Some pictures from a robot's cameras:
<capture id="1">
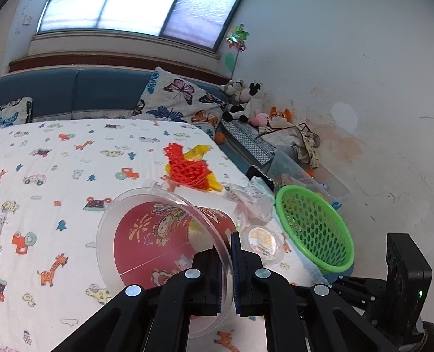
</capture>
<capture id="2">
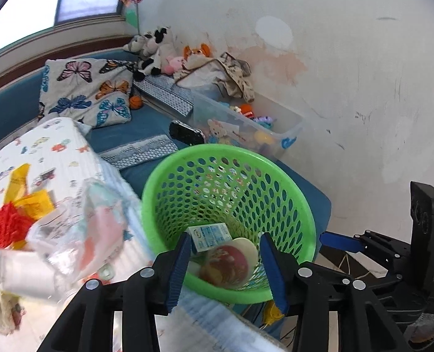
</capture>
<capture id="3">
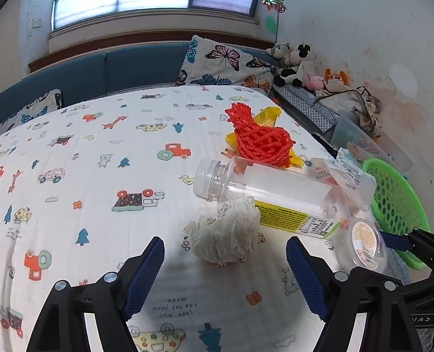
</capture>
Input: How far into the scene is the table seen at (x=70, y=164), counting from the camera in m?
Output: 0.21 m
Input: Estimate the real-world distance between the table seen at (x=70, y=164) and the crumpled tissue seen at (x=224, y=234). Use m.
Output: 0.24 m
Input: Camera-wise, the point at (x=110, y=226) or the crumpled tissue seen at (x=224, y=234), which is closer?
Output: the crumpled tissue seen at (x=224, y=234)
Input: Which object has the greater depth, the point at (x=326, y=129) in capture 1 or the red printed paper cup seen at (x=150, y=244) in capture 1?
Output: the point at (x=326, y=129) in capture 1
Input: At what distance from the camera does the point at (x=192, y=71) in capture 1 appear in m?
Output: 1.46 m
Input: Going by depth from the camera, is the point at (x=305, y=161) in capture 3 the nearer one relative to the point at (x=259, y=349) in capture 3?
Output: no
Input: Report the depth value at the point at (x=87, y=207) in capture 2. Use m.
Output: 0.18 m
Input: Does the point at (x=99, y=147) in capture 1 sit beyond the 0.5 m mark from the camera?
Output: no
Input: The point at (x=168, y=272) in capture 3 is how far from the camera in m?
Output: 0.14 m
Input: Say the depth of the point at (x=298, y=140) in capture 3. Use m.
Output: 0.33 m
